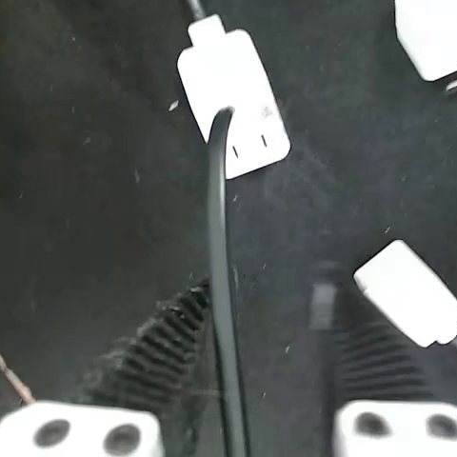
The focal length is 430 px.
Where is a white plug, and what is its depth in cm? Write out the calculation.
Pixel: (221, 70)
Opposite edges: (201, 20), (257, 168)
Size in pixels = √((257 − 201)² + (168 − 20)²) = 158 px
Physical size ≈ 5.9 cm
Distance from the camera = focal length × physical size ÷ size in pixels = 430 × 5.9 ÷ 158 = 16.1 cm
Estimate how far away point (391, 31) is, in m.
0.166
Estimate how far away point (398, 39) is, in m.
0.167
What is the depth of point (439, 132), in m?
0.182
